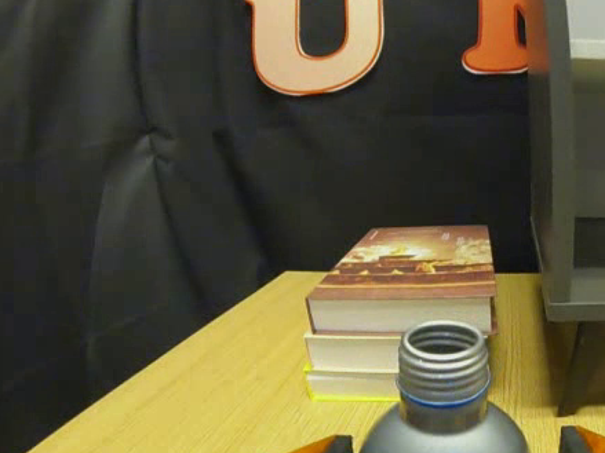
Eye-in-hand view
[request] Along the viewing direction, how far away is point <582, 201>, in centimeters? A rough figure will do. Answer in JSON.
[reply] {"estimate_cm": 47}
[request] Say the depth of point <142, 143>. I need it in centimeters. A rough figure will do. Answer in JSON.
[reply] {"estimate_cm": 93}
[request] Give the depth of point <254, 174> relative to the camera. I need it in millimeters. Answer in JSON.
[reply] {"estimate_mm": 935}
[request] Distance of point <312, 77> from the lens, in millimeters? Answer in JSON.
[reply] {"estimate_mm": 817}
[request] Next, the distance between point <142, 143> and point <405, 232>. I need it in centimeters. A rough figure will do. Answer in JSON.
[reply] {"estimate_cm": 65}
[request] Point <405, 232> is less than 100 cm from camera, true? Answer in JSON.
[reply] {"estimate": true}
